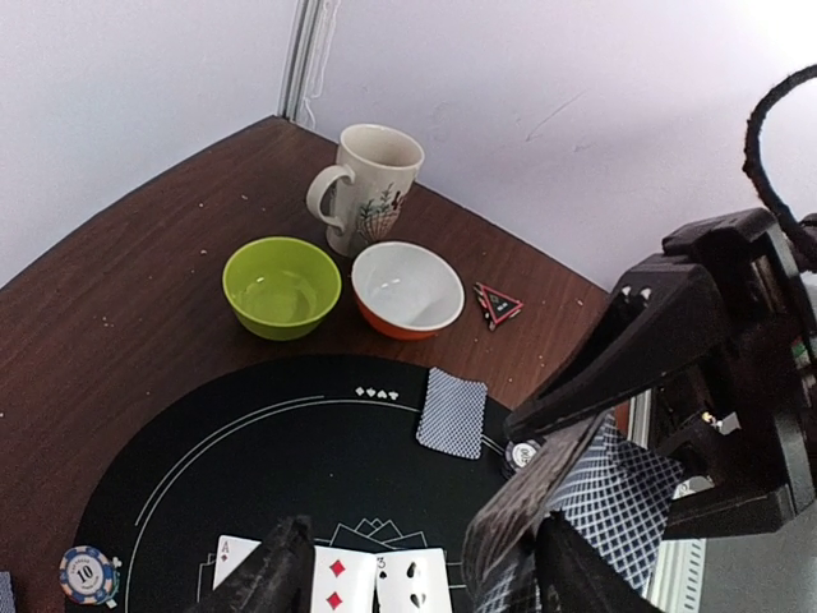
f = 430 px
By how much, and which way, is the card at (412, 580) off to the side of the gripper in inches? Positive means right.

-0.4

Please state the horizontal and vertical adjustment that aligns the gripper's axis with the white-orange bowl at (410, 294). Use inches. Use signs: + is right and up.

[-0.7, -3.3]

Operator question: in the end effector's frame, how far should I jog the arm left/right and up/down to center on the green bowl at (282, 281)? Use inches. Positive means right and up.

[-5.9, -2.3]

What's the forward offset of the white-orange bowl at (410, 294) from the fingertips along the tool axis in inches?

14.7

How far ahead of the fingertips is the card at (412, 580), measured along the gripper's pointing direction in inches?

4.7

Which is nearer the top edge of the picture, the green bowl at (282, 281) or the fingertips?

the green bowl at (282, 281)

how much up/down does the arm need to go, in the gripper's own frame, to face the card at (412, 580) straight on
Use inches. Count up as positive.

-8.8

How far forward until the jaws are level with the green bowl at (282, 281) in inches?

13.4

